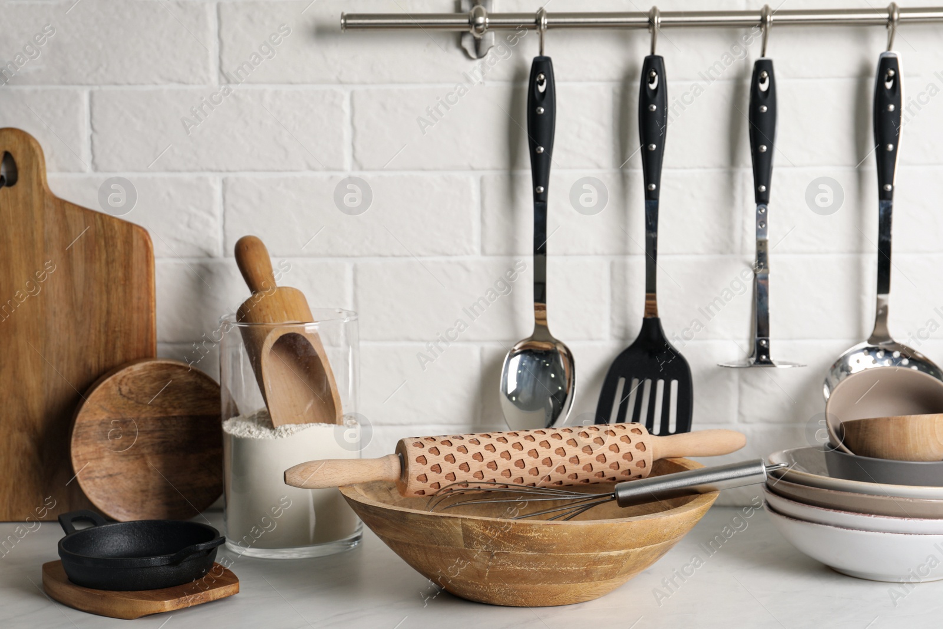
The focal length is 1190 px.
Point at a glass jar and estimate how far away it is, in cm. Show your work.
Position in the image: (287, 443)
Endpoints: (282, 556), (292, 325)
Apparent span = √((292 - 282)² + (556 - 325)²) = 231 px
Physical span ≈ 20.2 cm
Depth = focal length · physical span / apparent span = 1190 · 20.2 / 231 = 104.1 cm
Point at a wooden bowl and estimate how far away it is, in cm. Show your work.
Position in the image: (527, 543)
Endpoints: (383, 540), (705, 512)
Apparent span = √((705 - 383)² + (540 - 512)²) = 323 px
Physical span ≈ 23.6 cm
Depth = focal length · physical span / apparent span = 1190 · 23.6 / 323 = 86.9 cm
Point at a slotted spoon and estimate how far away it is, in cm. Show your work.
Position in the image: (653, 351)
Endpoints: (650, 430), (653, 51)
Apparent span = √((653 - 650)² + (430 - 51)²) = 379 px
Physical span ≈ 36.0 cm
Depth = focal length · physical span / apparent span = 1190 · 36.0 / 379 = 113.0 cm
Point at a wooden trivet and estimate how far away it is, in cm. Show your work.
Position in the image: (137, 599)
Endpoints: (46, 593), (237, 591)
Apparent span = √((237 - 46)² + (593 - 591)²) = 191 px
Physical span ≈ 14.5 cm
Depth = focal length · physical span / apparent span = 1190 · 14.5 / 191 = 90.3 cm
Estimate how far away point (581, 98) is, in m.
1.149
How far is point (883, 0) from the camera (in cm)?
113.0
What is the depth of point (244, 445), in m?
1.029
